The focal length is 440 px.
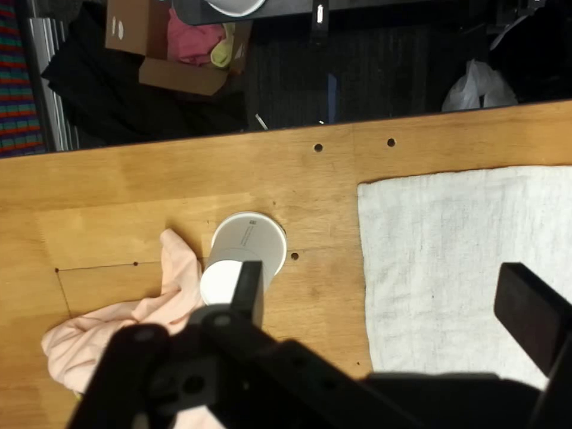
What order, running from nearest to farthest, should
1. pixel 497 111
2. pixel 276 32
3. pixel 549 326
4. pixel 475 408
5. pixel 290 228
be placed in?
pixel 475 408 < pixel 549 326 < pixel 497 111 < pixel 290 228 < pixel 276 32

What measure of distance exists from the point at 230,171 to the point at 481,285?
1.074ft

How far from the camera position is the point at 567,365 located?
0.292 ft

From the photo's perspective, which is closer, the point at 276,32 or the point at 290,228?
the point at 290,228

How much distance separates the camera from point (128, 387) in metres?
0.09

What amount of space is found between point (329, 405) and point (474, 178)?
0.46 metres

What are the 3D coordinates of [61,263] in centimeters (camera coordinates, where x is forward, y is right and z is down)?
(56.7, -28.6, 6.2)

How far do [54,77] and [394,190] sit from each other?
1180mm

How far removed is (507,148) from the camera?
1.547 ft

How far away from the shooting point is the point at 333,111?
1433 mm

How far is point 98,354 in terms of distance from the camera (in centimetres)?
52.7

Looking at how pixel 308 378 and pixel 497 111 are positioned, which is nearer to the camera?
pixel 308 378

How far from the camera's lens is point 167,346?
108 millimetres

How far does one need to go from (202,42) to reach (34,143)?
579 millimetres

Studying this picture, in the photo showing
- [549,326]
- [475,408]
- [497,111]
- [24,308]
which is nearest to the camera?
[475,408]

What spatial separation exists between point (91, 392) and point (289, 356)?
41 mm

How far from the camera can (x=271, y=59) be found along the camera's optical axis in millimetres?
1400

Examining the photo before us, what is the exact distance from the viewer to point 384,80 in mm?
1397

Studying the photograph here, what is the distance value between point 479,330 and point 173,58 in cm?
114.1

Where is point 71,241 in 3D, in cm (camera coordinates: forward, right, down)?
(55.7, -26.8, 3.3)

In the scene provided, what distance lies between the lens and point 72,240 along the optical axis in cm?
55.7

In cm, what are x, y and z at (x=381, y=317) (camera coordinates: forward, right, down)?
(54.2, 12.0, 12.8)

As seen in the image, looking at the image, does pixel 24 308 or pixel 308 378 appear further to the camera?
pixel 24 308
